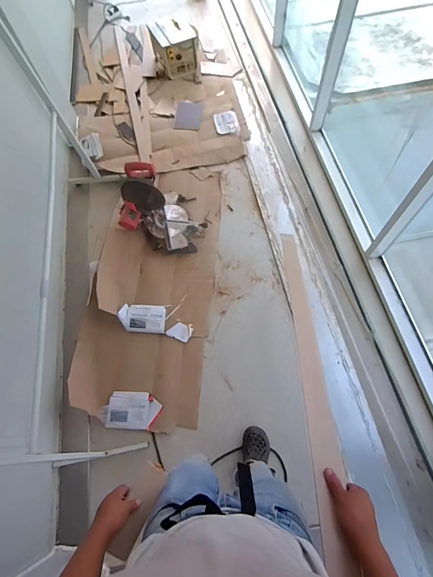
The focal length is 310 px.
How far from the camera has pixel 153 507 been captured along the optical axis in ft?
2.307

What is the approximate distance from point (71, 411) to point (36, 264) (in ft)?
2.370

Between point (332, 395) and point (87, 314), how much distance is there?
1.277 meters

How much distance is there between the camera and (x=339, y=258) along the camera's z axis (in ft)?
5.550

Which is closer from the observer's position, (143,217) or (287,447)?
(287,447)

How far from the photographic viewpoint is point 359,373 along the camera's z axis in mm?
1439

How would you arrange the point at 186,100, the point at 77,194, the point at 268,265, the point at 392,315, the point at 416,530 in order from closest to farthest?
the point at 416,530
the point at 392,315
the point at 268,265
the point at 77,194
the point at 186,100

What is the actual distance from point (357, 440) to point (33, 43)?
2714 mm

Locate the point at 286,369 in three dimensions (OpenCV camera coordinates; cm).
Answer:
(33.9, 39.5, 149.1)

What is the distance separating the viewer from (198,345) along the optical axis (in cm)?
158.7

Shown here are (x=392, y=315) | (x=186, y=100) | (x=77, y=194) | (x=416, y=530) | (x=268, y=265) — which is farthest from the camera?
(x=186, y=100)

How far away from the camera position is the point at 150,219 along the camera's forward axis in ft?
5.932

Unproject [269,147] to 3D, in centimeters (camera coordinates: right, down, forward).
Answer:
(35.6, -94.4, 204.4)

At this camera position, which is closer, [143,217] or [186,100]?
[143,217]

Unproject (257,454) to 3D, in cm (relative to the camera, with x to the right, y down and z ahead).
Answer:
(17.3, 70.2, 129.6)

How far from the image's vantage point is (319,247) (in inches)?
68.46

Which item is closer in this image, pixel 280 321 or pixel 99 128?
pixel 280 321

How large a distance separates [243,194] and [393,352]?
1.229 m

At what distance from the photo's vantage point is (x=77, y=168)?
2090 millimetres

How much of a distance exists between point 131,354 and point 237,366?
548 mm

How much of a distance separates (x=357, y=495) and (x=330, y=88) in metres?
2.026

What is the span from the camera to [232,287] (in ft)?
5.676

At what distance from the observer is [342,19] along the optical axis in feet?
4.862
